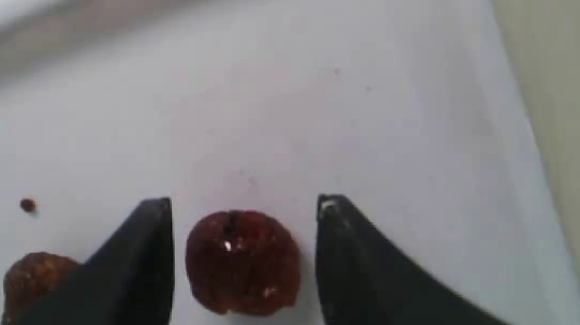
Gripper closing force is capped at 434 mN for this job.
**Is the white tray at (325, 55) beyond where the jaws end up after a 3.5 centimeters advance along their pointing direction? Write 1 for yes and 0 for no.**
0

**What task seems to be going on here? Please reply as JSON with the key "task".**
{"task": "picking up a small dark item from a white surface"}

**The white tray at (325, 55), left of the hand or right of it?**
right

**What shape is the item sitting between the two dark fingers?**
It is roughly round, with a slightly lumpy outline.

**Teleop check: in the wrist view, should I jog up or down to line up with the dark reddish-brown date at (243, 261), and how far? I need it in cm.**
1.0 centimeters down

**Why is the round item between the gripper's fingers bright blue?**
It's dark reddish-brown, not blue.

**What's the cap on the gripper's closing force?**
434 mN

